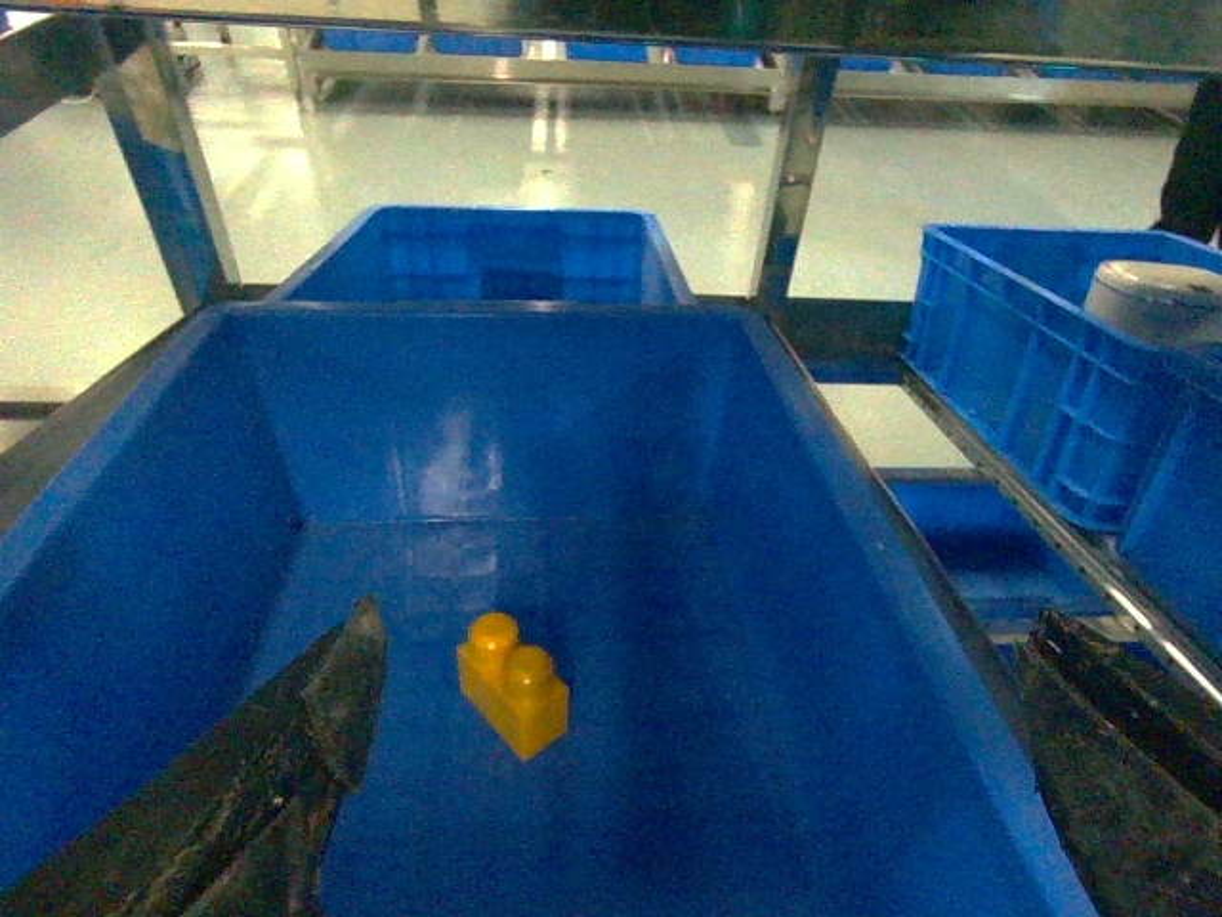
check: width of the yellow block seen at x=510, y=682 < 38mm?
no
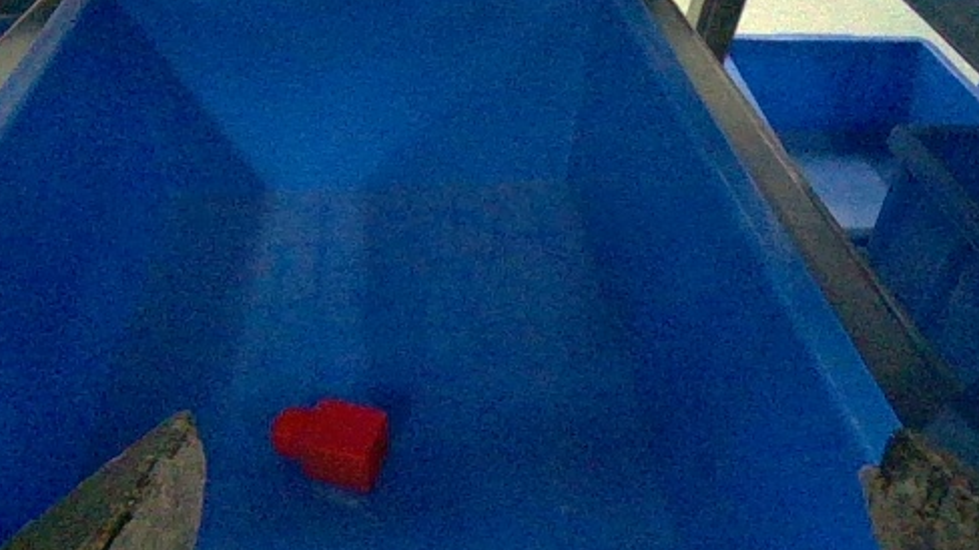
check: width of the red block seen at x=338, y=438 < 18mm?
no
